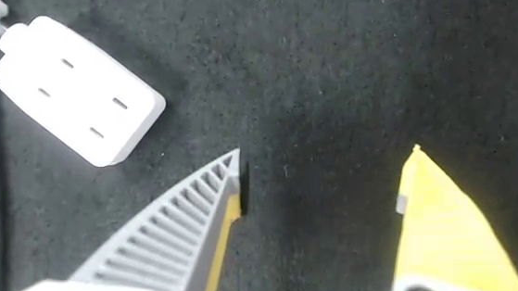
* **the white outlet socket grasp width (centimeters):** 3.1
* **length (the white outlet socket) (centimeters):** 6.0
